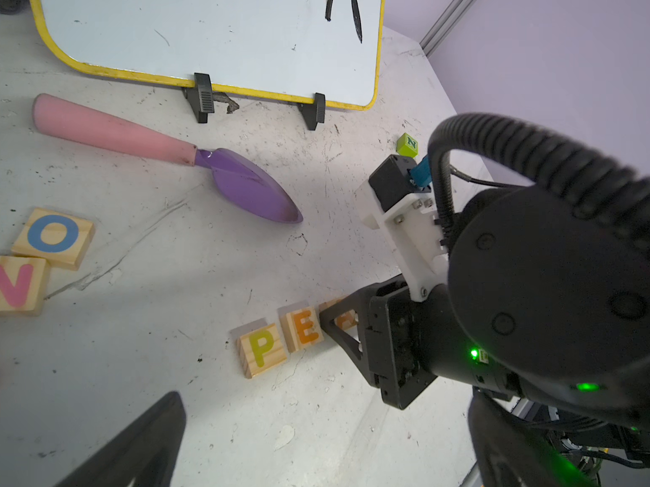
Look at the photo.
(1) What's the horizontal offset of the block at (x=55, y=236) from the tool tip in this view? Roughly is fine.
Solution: 17 centimetres to the left
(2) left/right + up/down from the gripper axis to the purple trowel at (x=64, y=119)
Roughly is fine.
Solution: 19 centimetres to the left; 7 centimetres up
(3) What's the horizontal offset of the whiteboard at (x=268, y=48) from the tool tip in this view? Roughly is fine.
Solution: 6 centimetres to the left
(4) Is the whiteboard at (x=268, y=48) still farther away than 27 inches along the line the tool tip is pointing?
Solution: nope
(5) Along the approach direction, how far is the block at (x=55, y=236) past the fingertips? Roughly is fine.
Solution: 10 centimetres
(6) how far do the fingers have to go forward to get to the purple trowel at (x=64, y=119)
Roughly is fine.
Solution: 15 centimetres
